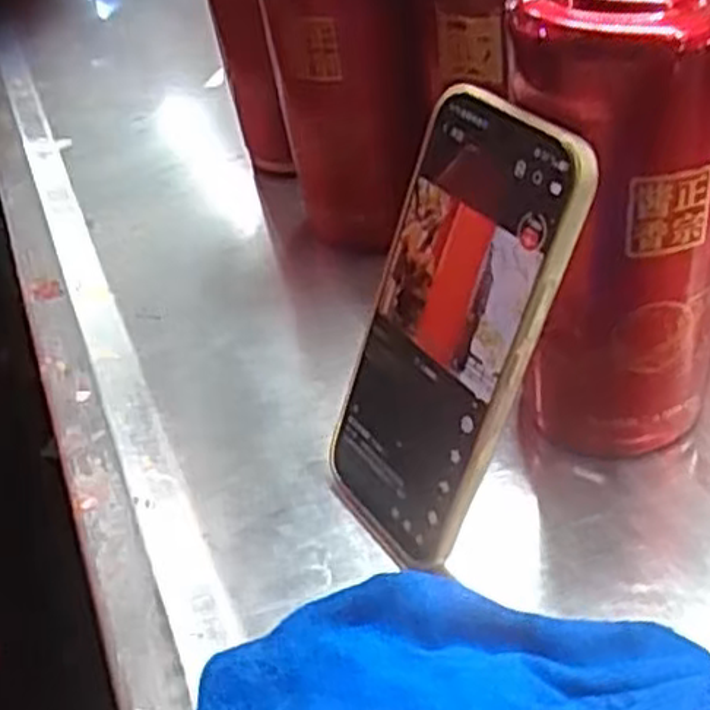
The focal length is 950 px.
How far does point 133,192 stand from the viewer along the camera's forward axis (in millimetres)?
1785

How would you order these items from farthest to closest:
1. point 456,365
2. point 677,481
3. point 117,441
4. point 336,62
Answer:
point 336,62 → point 117,441 → point 677,481 → point 456,365

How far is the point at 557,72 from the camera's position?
0.304m

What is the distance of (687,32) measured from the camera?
10.84 inches

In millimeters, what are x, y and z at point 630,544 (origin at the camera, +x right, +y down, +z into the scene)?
(102, 70, 341)

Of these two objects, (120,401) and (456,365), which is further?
(120,401)

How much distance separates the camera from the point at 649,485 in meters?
0.364

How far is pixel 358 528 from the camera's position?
369mm

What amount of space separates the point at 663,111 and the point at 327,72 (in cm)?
23.0

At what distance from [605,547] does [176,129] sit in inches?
57.22

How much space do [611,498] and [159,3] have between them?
1330mm

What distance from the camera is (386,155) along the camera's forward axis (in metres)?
0.485

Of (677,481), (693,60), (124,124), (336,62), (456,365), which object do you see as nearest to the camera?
(693,60)

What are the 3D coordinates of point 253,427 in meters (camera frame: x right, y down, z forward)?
(-0.046, 0.033, 0.432)

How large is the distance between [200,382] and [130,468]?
67 mm

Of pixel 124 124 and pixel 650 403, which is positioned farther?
pixel 124 124

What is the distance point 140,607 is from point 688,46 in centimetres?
26.4

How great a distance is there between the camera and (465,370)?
32.0 cm

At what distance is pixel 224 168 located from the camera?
1715 millimetres

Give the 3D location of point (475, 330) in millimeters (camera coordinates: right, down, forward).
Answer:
(40, -8, 316)

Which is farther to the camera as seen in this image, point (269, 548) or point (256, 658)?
point (269, 548)

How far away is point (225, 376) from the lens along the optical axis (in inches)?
18.38

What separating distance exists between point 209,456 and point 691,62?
253 millimetres
